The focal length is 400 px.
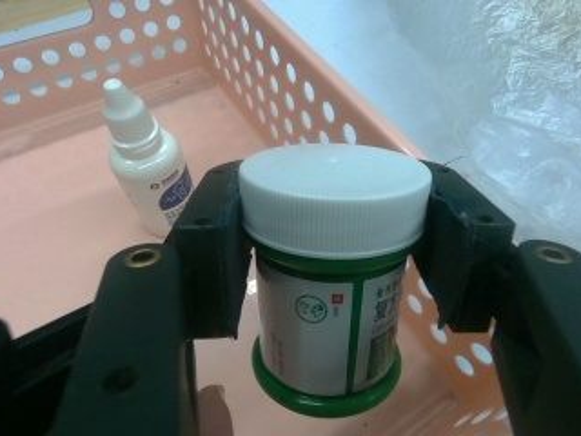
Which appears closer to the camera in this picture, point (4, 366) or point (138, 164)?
point (4, 366)

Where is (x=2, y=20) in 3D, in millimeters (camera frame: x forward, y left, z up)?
(345, 245, 168)

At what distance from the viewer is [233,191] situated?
3.25 inches

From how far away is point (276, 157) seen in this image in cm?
8.8

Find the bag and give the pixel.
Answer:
(576, 117)

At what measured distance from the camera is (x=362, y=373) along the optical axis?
0.084 metres

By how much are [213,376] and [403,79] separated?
0.229 m

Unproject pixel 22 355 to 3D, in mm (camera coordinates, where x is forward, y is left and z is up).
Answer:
(63, 42, -21)

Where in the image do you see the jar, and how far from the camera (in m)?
[331,273], 0.074 m

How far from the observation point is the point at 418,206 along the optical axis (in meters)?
0.075

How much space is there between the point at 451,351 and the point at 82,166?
0.220m

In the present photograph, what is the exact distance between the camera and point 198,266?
7.3cm

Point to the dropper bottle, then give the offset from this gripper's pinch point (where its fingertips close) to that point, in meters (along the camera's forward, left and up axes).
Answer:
(144,164), offset (0.060, 0.071, 0.018)

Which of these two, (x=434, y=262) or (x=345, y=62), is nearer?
(x=434, y=262)

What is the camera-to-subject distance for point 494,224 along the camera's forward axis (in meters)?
0.066

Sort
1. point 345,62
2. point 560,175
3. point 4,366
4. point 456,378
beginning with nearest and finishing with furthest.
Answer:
point 4,366 < point 456,378 < point 560,175 < point 345,62

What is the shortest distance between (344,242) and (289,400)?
40mm

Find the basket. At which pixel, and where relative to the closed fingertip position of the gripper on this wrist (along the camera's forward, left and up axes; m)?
(31, 226), offset (0.106, 0.146, -0.009)

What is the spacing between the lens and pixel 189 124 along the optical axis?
0.838ft

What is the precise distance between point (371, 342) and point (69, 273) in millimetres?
171

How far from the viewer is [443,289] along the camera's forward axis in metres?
0.076
